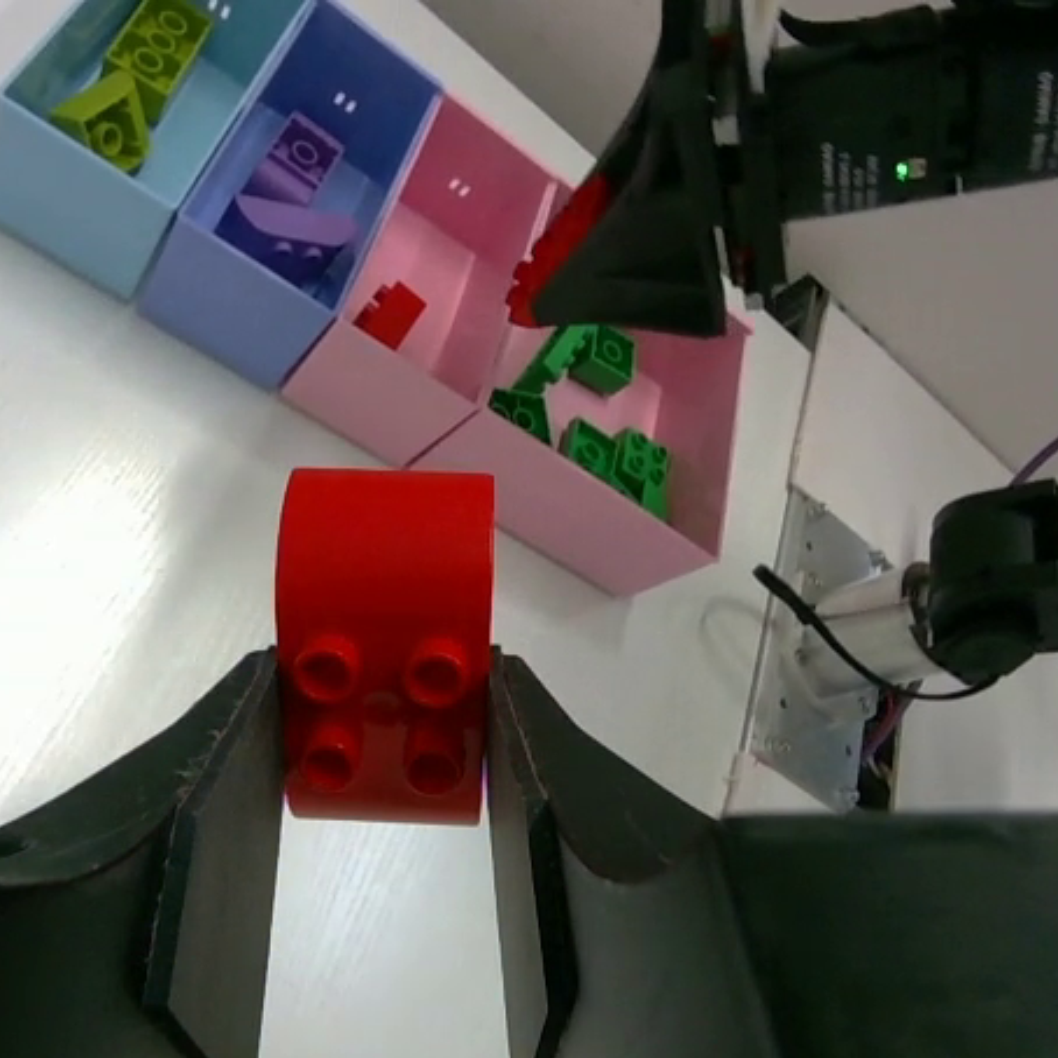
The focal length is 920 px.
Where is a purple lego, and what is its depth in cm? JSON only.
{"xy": [304, 157], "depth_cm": 47.1}
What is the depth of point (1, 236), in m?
0.393
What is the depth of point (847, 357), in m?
0.709
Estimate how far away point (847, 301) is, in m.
0.723
